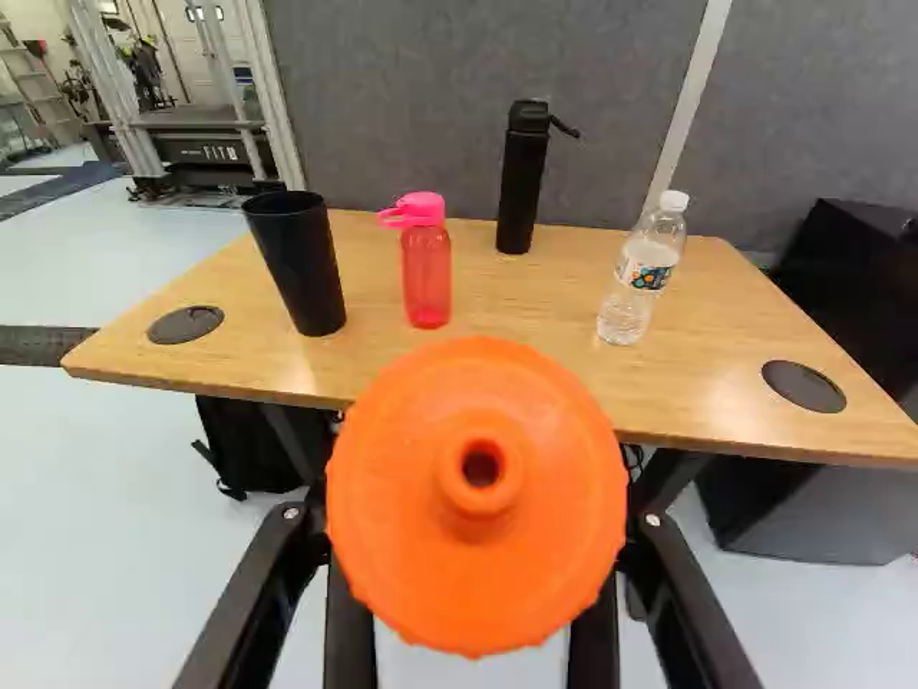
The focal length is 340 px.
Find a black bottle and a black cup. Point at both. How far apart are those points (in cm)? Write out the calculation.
Black bottle: at (521, 178), depth ~ 59.4 cm
Black cup: at (297, 264), depth ~ 39.6 cm
Difference in the image plane ~ 35.3 cm
Depth difference = 59.4 - 39.6 = 19.8 cm
Distance = sqrt(difference in the image plane**2 + depth difference**2) = sqrt(35.3**2 + 19.8**2) = 40.5 cm
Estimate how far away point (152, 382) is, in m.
0.41
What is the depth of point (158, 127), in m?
2.35
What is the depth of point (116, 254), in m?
2.12
